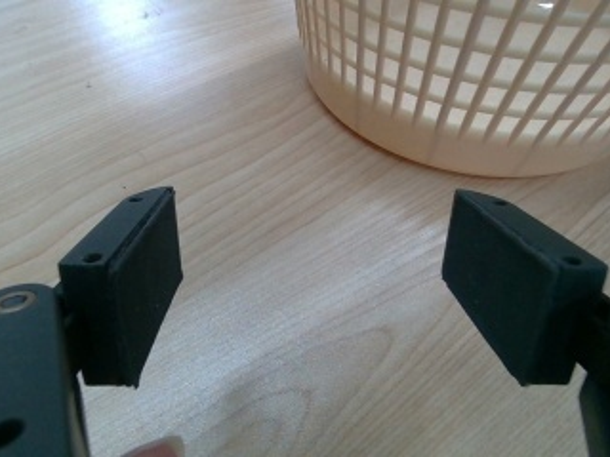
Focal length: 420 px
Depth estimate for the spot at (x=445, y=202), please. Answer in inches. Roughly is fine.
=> 7 in.
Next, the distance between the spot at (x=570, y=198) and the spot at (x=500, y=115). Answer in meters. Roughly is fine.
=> 0.06 m.
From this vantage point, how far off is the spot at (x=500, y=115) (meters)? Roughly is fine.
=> 0.16 m.
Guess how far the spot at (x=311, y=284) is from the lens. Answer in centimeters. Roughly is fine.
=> 16 cm.
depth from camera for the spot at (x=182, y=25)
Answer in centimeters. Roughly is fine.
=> 27 cm.
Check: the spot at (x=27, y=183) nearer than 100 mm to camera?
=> No.
